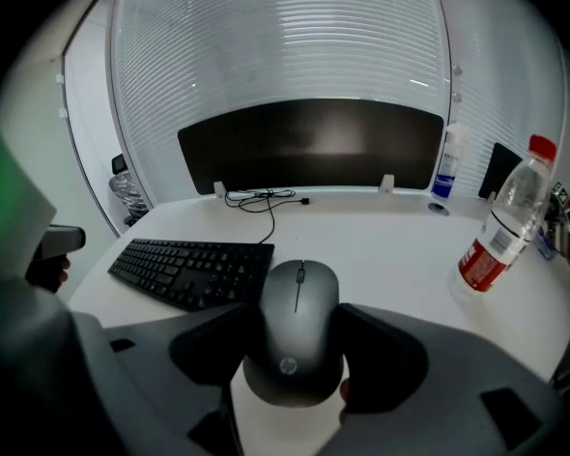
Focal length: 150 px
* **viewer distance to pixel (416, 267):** 17.7 cm
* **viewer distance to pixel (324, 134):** 33.0 cm
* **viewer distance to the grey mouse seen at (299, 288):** 9.7 cm
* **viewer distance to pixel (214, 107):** 35.4 cm
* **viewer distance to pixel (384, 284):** 16.8 cm
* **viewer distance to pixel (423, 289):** 14.6 cm
